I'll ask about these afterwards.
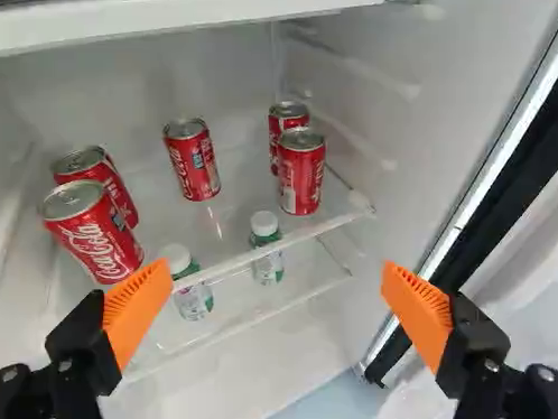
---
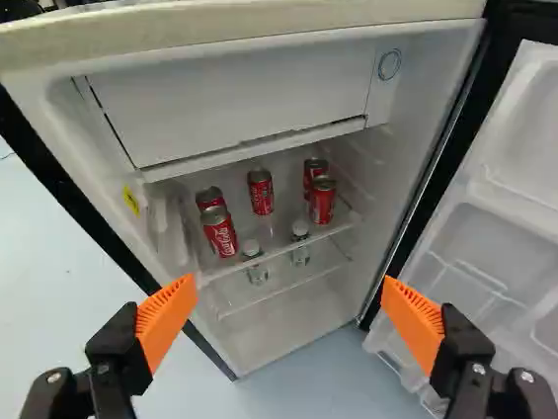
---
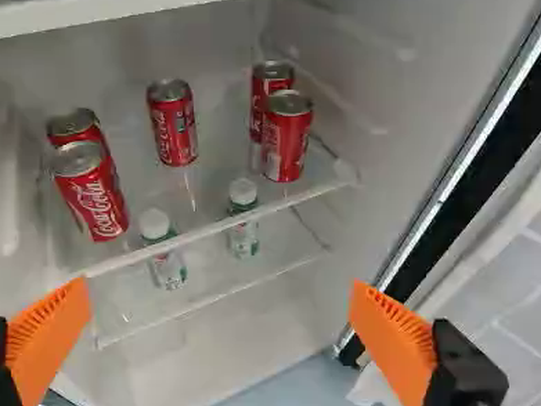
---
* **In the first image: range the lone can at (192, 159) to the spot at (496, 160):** 31.6 centimeters
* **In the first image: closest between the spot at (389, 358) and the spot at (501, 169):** the spot at (501, 169)
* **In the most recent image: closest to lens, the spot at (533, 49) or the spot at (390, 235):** the spot at (533, 49)
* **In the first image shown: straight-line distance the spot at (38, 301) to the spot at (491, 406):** 35.8 centimeters
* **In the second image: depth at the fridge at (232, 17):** 17.5 centimeters
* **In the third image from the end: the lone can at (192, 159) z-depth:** 33.9 centimeters
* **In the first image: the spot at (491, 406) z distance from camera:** 9.0 centimeters
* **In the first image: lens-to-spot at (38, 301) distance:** 26.4 centimeters
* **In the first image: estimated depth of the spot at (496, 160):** 22.2 centimeters
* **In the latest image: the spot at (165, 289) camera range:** 50.1 centimeters
